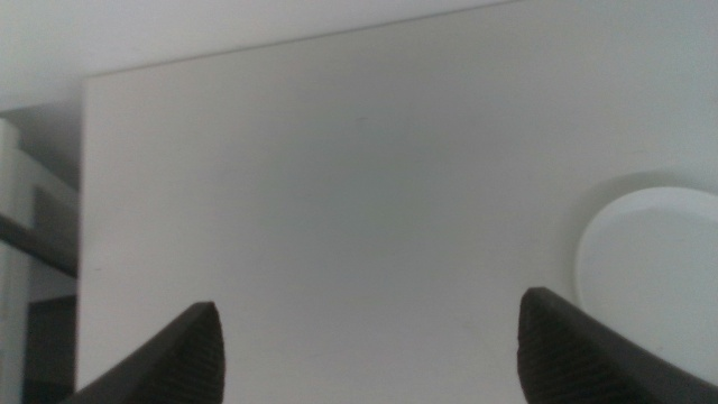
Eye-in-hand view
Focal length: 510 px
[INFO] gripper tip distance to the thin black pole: 40.3 cm.
